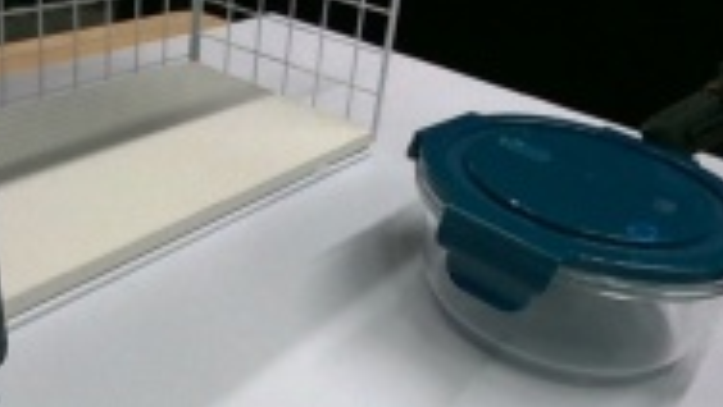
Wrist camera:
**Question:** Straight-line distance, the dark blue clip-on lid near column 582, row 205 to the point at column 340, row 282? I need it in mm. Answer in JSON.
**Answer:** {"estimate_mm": 113}

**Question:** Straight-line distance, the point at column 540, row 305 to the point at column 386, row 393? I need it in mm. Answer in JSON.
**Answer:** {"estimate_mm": 77}

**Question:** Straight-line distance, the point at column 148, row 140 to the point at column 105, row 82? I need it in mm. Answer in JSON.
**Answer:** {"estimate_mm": 90}

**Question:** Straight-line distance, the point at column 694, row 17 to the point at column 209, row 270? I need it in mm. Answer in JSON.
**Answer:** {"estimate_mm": 581}

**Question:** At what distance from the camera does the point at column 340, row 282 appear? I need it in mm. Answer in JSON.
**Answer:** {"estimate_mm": 387}

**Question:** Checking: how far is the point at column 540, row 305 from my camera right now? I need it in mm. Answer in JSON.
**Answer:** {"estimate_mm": 352}

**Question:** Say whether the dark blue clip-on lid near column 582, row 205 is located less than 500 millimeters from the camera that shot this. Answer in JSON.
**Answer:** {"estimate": true}

